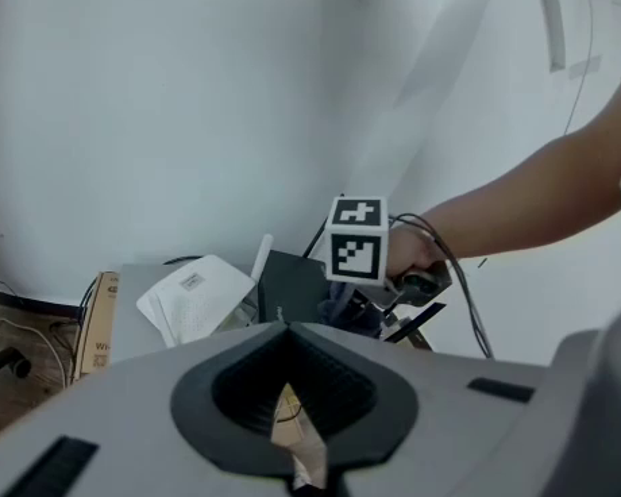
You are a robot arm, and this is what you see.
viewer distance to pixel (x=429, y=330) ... 1.020 m
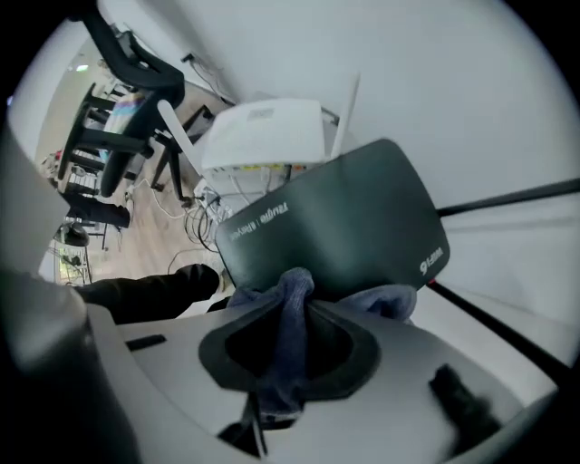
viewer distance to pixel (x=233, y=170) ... 0.184 m
